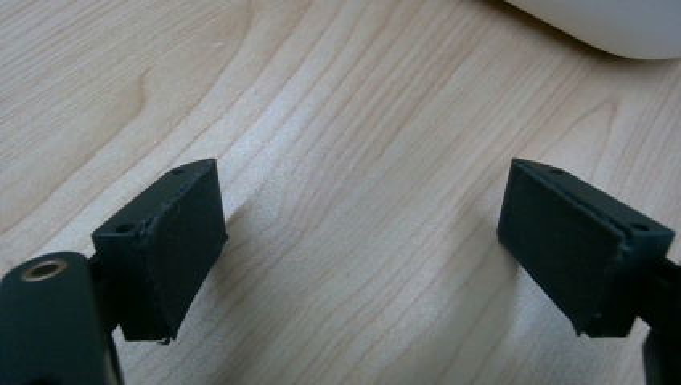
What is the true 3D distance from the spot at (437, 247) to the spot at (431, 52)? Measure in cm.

9.1

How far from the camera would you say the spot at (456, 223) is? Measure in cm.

13.5

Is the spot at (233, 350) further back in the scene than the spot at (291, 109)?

No.

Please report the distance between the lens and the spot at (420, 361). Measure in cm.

11.8

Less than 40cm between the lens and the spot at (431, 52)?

Yes.

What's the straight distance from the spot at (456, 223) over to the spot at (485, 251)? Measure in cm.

1.5

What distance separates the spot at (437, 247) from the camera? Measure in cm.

13.1

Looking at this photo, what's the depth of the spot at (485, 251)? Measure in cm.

13.1

